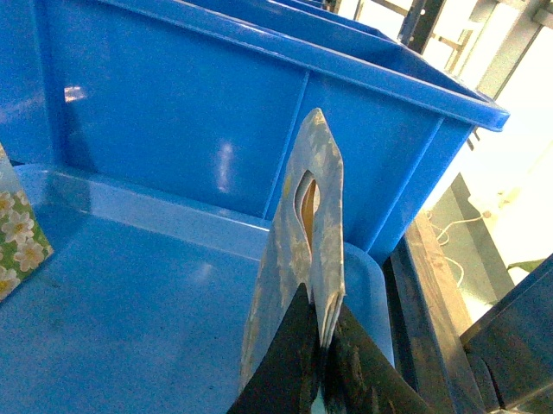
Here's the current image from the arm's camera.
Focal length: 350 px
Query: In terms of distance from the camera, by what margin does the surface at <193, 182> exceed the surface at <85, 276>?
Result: 5.0 centimetres
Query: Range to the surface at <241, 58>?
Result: 23.5 centimetres
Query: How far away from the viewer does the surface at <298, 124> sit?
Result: 26.0 centimetres
